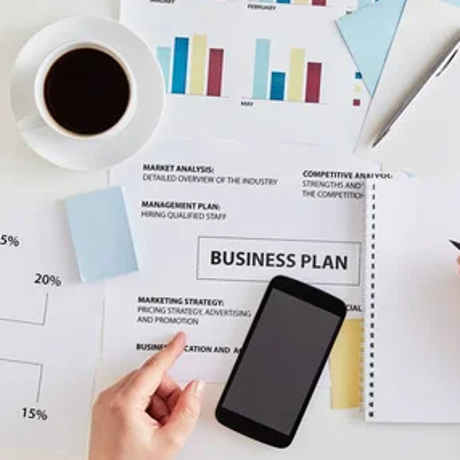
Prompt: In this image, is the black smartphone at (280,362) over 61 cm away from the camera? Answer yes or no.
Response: Yes.

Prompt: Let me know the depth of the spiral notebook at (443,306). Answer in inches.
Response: Approx. 33.2 in.

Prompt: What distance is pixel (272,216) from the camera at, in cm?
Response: Approx. 84.0 cm.

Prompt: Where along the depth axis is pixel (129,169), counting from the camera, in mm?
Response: Approx. 834 mm.

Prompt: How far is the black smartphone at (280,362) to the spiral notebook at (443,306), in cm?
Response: Approx. 14.3 cm.

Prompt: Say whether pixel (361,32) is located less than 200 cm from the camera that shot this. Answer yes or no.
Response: Yes.

